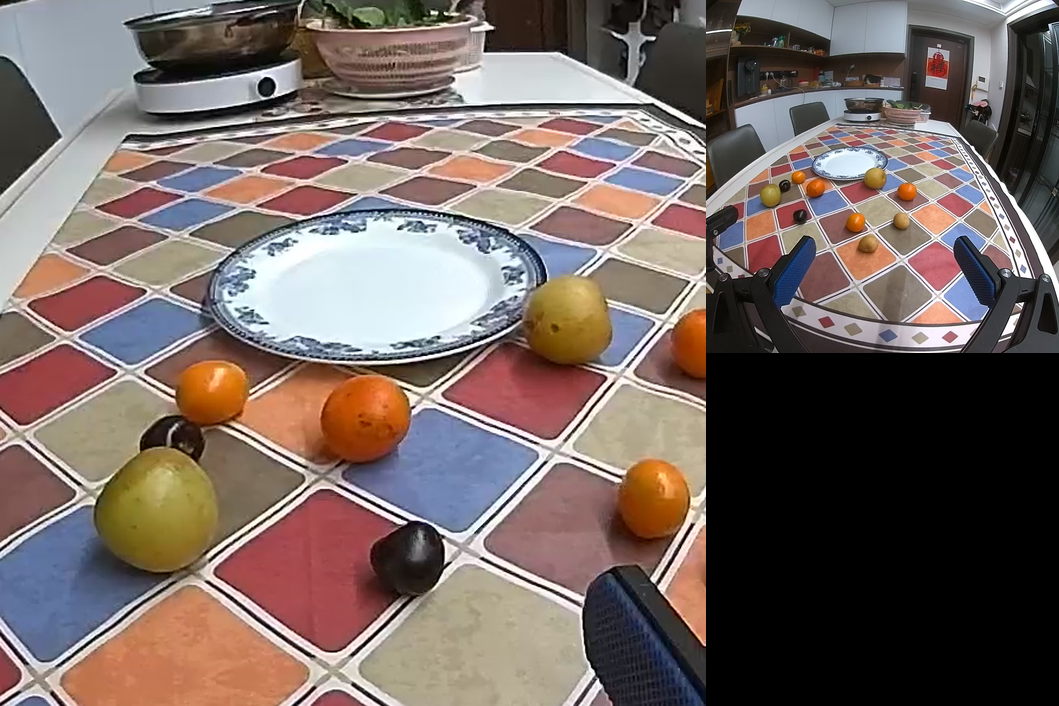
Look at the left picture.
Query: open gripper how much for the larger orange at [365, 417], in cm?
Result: 4.0
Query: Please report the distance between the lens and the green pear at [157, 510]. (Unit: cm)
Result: 26.4
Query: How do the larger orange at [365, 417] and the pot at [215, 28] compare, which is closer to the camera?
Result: larger orange
